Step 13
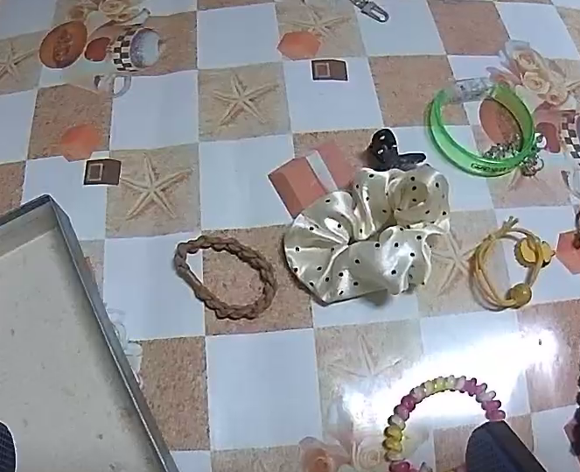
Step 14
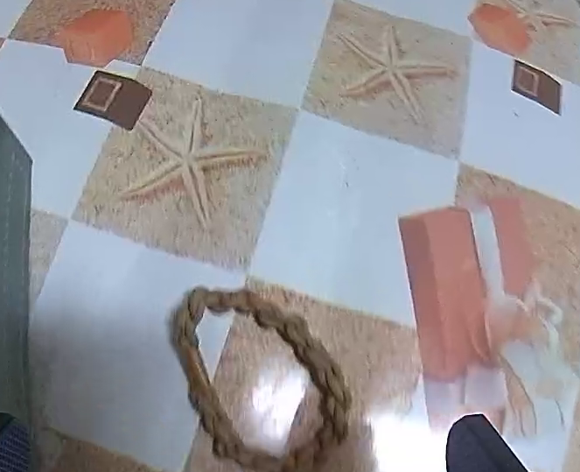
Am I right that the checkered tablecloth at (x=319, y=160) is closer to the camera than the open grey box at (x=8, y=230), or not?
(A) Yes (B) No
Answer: B
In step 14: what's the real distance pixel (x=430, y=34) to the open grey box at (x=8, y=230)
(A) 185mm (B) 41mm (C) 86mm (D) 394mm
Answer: A
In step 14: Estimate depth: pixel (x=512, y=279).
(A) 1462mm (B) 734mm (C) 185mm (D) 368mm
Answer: C
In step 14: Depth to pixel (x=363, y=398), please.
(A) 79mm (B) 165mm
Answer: B
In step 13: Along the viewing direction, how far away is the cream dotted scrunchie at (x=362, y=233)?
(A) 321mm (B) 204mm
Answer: A
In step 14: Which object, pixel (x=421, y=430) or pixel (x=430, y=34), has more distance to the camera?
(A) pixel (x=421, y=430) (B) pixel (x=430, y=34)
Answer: B
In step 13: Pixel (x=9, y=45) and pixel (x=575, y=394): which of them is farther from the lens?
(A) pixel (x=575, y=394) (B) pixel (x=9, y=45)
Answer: B
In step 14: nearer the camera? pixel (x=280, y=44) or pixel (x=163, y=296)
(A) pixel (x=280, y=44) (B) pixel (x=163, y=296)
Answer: B
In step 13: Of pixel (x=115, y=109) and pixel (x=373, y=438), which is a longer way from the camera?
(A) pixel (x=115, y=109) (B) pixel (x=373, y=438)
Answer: A
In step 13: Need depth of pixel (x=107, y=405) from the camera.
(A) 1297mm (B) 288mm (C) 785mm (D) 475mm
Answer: B
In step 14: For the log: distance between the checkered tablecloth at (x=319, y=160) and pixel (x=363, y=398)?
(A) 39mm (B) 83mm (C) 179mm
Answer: B
